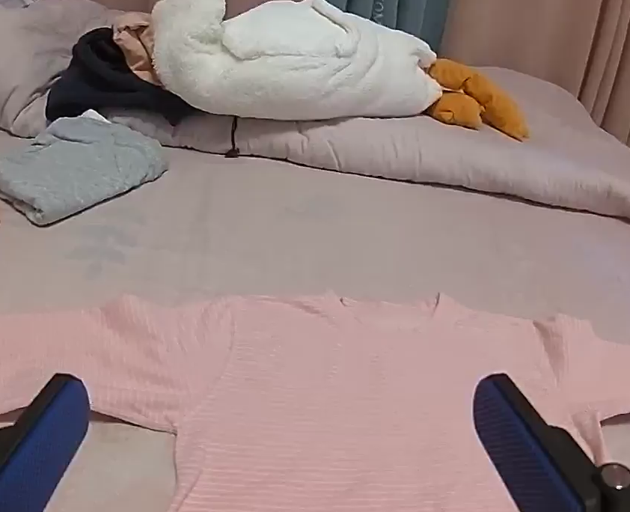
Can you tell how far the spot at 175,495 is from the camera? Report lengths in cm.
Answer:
26.9 centimetres
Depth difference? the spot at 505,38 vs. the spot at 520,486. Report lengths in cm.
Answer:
123.8 centimetres
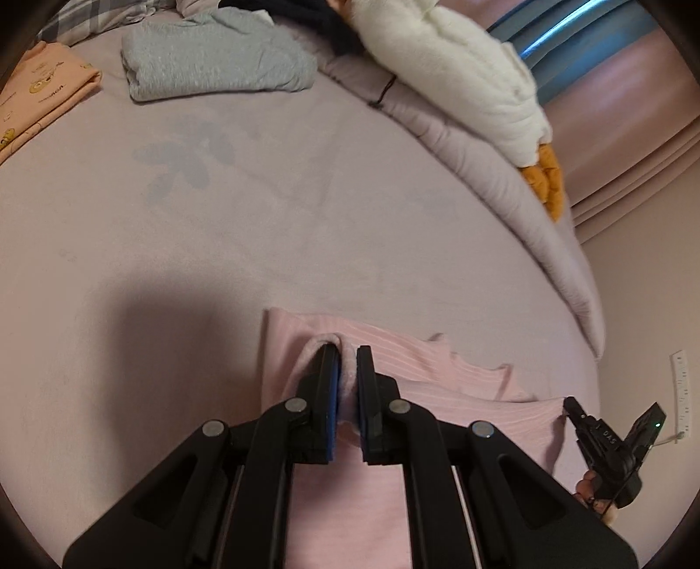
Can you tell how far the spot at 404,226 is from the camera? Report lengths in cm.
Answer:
25.9 centimetres
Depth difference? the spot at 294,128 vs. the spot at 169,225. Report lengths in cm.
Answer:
9.8 centimetres
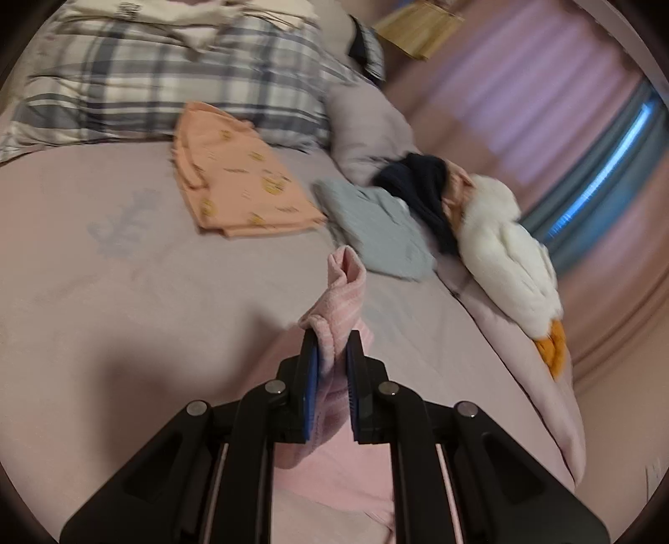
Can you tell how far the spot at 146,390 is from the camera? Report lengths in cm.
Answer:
12.6 centimetres
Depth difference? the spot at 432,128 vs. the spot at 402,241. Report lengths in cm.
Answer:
65.7 centimetres
